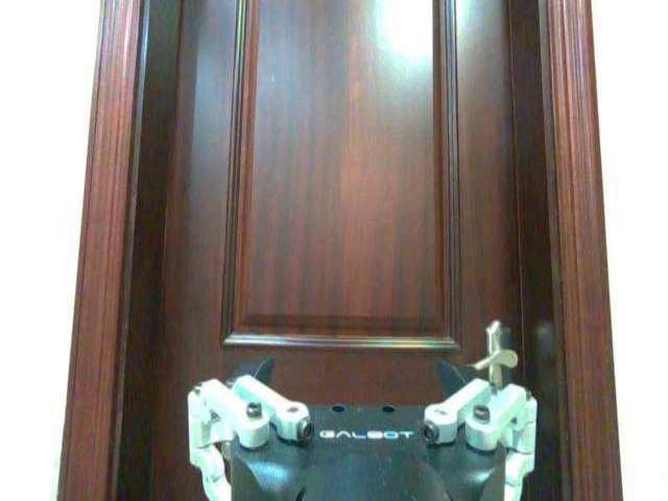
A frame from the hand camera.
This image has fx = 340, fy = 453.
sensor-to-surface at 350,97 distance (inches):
27.0
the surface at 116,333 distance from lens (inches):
20.4
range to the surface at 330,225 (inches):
25.8
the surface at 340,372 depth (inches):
24.7
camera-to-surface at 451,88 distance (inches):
27.2
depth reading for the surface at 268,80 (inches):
26.9
